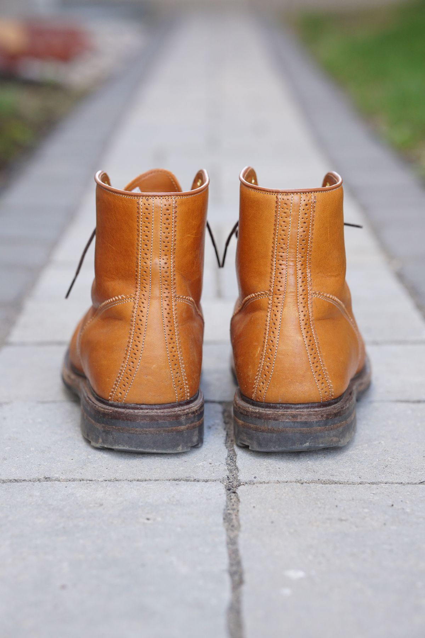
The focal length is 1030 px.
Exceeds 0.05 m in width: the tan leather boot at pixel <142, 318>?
yes
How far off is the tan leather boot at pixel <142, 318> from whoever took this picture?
Its depth is about 0.844 m.
